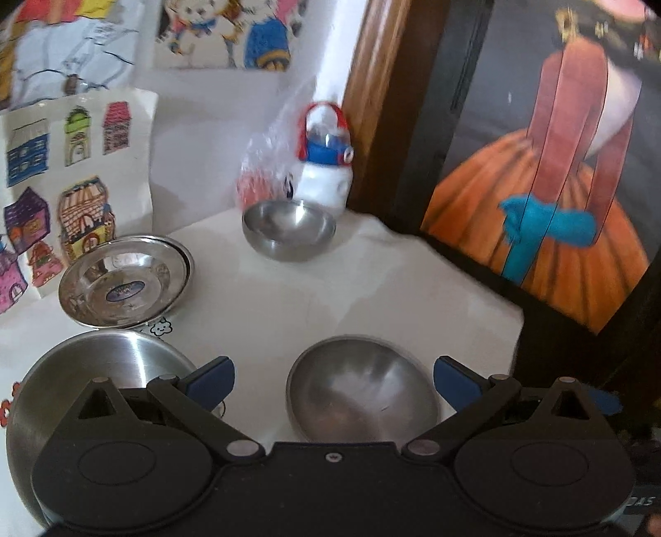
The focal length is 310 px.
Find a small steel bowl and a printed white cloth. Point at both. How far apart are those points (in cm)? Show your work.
Small steel bowl: pixel (283, 230), depth ≈ 43.4 cm
Printed white cloth: pixel (253, 310), depth ≈ 34.2 cm
Offset across the image ≈ 10.8 cm
Depth offset = 43.4 − 34.2 = 9.2 cm
Distance = √(offset across the image² + depth offset²) = √(10.8² + 9.2²) = 14.2 cm
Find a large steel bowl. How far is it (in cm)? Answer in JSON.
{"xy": [131, 358], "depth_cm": 20.0}
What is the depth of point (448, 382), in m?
0.12
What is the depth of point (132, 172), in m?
0.32
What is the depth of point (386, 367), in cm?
26.5
